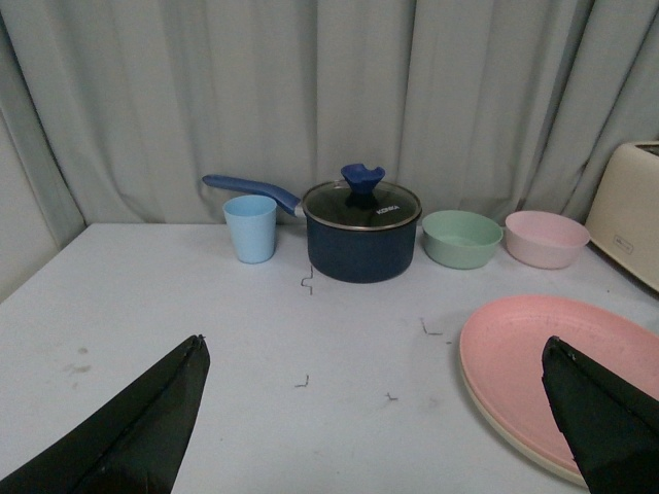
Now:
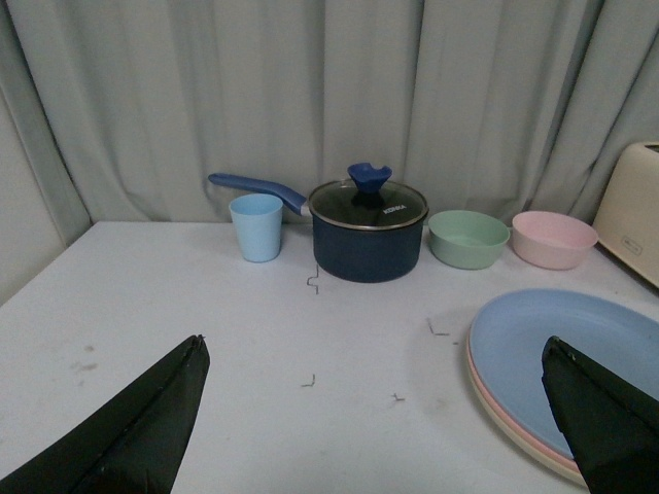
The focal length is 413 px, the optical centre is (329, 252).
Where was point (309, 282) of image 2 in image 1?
[303, 283]
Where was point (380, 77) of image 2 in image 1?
[373, 79]
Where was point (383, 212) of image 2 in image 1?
[376, 213]
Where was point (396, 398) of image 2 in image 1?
[390, 398]
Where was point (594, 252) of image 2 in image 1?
[587, 251]
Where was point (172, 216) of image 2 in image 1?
[166, 218]
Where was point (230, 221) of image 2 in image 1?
[224, 223]
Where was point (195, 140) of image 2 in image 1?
[188, 142]
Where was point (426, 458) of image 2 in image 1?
[419, 457]
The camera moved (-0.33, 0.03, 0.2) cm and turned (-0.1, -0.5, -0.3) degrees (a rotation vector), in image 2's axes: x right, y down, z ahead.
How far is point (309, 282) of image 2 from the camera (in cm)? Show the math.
Same point in image 1: (303, 283)
Lens distortion: small
Without the rotation = (303, 283) rotated by (0.1, 0.5, 0.3) degrees = (306, 282)
Parallax in x = 306 - 309 = -3 px, too small to triangulate
Depth by eye ~ 57.2 cm
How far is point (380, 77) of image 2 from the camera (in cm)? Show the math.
Same point in image 1: (373, 79)
Lens distortion: small
Without the rotation = (373, 79) rotated by (0.1, 0.5, 0.3) degrees = (378, 78)
Parallax in x = 378 - 380 = -2 px, too small to triangulate
Depth by eye ~ 55.9 cm
